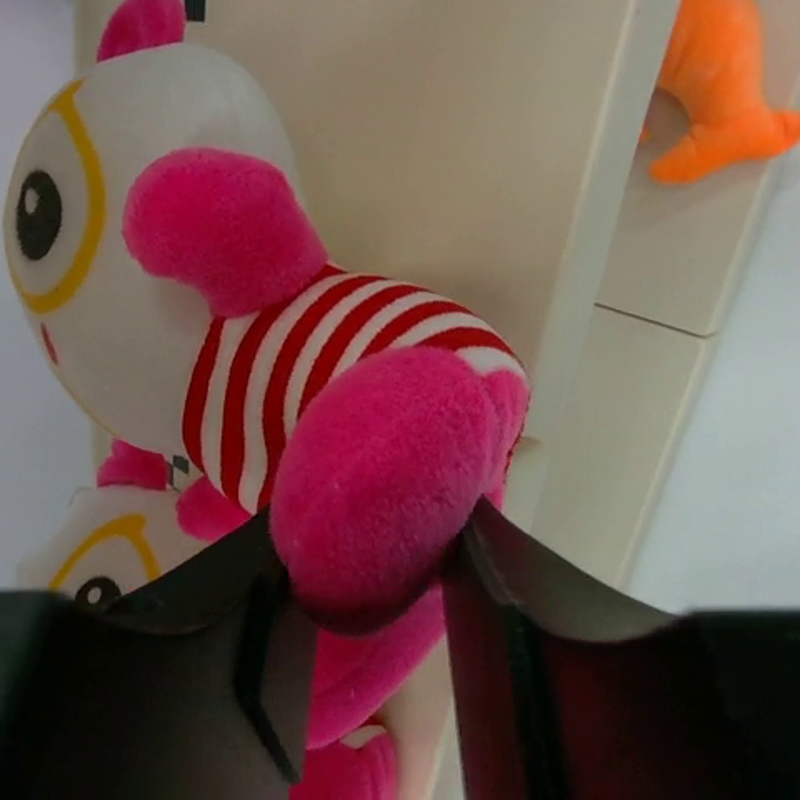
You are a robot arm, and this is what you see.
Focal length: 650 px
the orange toy lateral displacement (cm):
14.3 right
tool tip to the orange toy along axis (cm):
21.0
